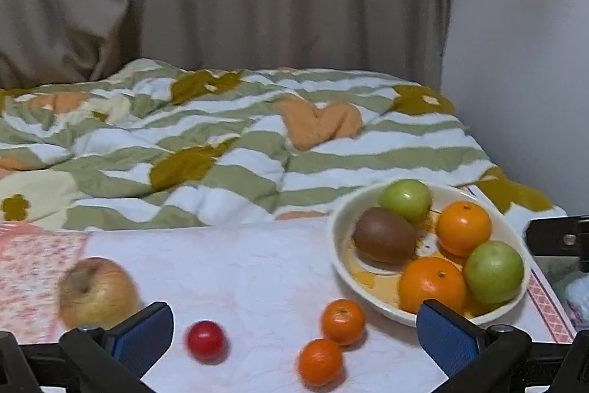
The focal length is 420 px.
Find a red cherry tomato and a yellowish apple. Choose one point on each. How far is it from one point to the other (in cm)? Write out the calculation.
Red cherry tomato: at (206, 338), depth ≈ 30.1 cm
Yellowish apple: at (95, 291), depth ≈ 28.8 cm
Difference across the image ≈ 9.3 cm
Depth difference = 30.1 - 28.8 = 1.3 cm
Total distance = √(difference across the image² + depth difference²) = √(9.3² + 1.3²) = 9.4 cm
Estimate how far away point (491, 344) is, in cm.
9.2
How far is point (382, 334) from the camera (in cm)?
33.2
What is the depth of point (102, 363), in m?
0.081
